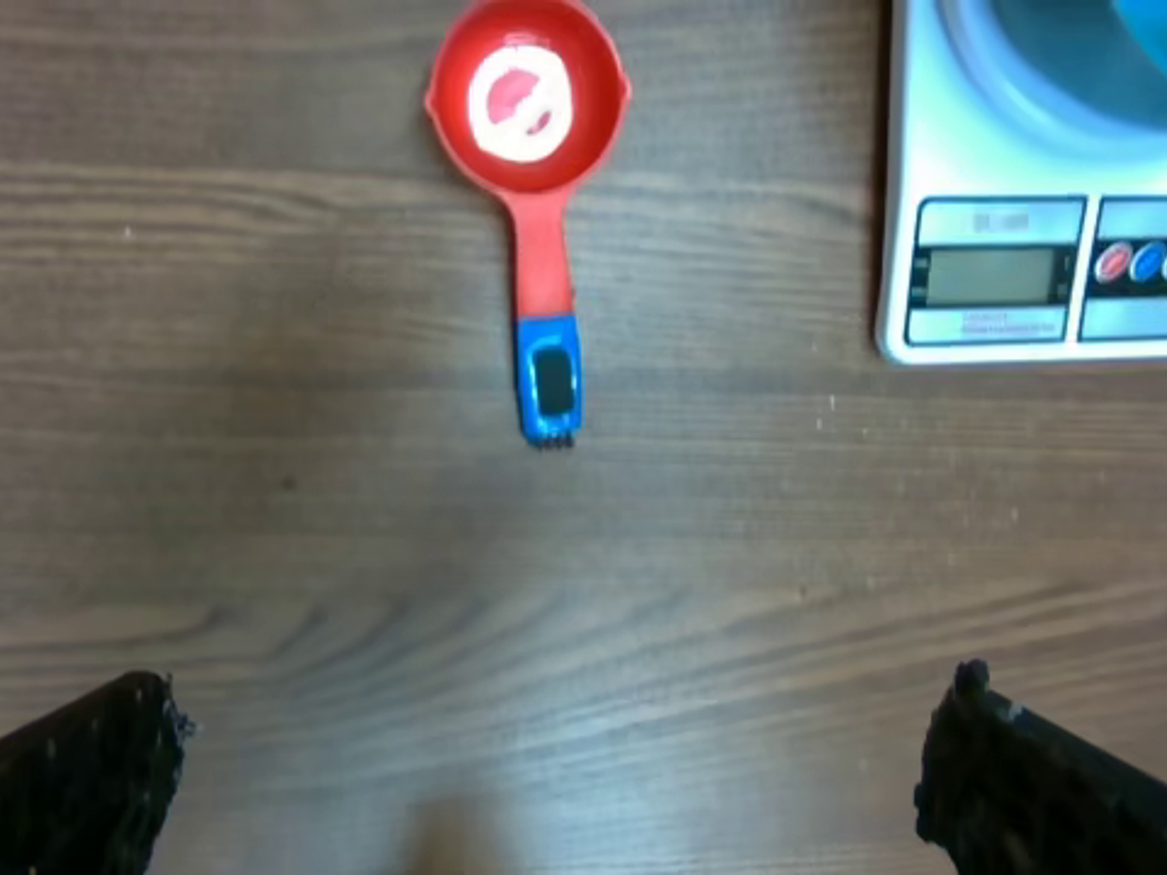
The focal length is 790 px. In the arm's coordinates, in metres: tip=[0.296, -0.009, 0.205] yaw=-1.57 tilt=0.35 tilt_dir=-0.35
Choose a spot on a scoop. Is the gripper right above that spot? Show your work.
Scoop: pixel (531, 88)
Where the gripper would land: (494, 455)
Offset right in the picture ≈ 0.013 m
Offset up in the picture ≈ 0.130 m
Picture right, in the arm's axes = (cos(yaw), sin(yaw)) = (cos(-1.57), sin(-1.57)) = (0.001, -1.000)
Picture up, in the arm's axes = (-sin(yaw), cos(yaw)) = (1.000, 0.001)
Move = offset right × picture right + offset up × picture up = 0.013 × (0.001, -1.000) + 0.130 × (1.000, 0.001) = (0.130, -0.013) m
New position = tip + move = (0.296, -0.009) + (0.130, -0.013) = (0.426, -0.022) m
Distance to move = √(0.130² + (-0.013)²) = 0.131 m
Lined up (within 0.02 m)? 0.131 ≥ 0.02, so no
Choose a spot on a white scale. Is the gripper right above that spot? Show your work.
White scale: pixel (1078, 219)
Where the gripper would land: (494, 455)
Offset right in the picture ≈ 0.220 m
Offset up in the picture ≈ 0.091 m
Picture right, in the arm's axes = (cos(yaw), sin(yaw)) = (cos(-1.57), sin(-1.57)) = (0.001, -1.000)
Picture up, in the arm's axes = (-sin(yaw), cos(yaw)) = (1.000, 0.001)
Move = offset right × picture right + offset up × picture up = 0.220 × (0.001, -1.000) + 0.091 × (1.000, 0.001) = (0.091, -0.220) m
New position = tip + move = (0.296, -0.009) + (0.091, -0.220) = (0.387, -0.229) m
Distance to move = √(0.091² + (-0.220)²) = 0.238 m
Lined up (within 0.02 m)? 0.238 ≥ 0.02, so no
